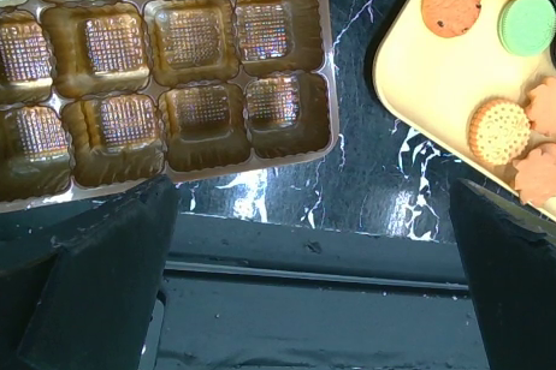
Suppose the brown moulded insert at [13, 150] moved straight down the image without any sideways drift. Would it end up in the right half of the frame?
no
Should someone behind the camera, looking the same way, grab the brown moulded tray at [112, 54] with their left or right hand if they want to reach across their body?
right
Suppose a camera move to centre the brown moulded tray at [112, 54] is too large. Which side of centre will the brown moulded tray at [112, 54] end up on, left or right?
right
